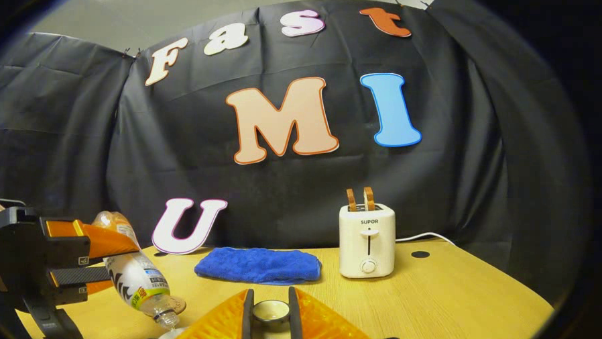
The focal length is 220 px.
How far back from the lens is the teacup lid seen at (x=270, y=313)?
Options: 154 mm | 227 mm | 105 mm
105 mm
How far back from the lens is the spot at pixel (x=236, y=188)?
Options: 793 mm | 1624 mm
793 mm
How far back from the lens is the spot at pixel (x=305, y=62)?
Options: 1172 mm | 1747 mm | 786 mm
786 mm
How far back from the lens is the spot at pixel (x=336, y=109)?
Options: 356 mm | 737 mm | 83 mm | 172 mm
737 mm
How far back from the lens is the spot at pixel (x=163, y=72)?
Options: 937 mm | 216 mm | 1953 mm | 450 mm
937 mm
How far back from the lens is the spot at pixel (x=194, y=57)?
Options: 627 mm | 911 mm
911 mm
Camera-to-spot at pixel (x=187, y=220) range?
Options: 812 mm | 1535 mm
812 mm
